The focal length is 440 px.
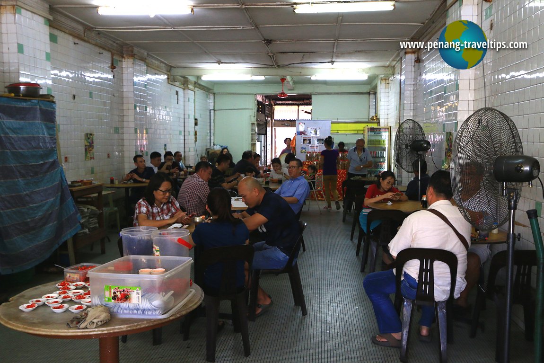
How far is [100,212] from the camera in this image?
19.8 feet

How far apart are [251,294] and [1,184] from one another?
105 inches

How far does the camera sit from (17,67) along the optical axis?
5.37 m

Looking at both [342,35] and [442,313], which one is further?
[342,35]

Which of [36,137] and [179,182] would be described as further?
[179,182]

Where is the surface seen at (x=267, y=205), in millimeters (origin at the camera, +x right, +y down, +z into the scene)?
(-38, 204, 3744)

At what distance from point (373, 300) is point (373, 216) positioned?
1.70m

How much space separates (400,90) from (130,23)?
17.7ft

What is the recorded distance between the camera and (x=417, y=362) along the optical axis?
319 cm

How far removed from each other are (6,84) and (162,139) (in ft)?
17.4

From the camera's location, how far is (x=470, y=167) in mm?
2504

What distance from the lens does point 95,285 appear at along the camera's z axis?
209 cm

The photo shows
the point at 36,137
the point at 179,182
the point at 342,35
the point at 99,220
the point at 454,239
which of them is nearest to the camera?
the point at 454,239

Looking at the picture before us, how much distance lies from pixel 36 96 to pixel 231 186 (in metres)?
3.32

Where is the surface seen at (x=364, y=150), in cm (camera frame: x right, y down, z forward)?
(210, -69, 999)

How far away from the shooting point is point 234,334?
366 centimetres

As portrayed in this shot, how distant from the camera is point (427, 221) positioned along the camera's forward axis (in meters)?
3.02

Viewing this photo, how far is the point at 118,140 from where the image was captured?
863cm

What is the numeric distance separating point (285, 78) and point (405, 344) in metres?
10.7

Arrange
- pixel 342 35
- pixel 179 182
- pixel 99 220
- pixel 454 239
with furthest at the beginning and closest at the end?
1. pixel 179 182
2. pixel 342 35
3. pixel 99 220
4. pixel 454 239

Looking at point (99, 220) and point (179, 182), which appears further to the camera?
point (179, 182)

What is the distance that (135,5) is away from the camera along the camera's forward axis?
614 cm

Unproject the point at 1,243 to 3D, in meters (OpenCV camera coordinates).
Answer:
(-2.61, 0.59, 4.27)
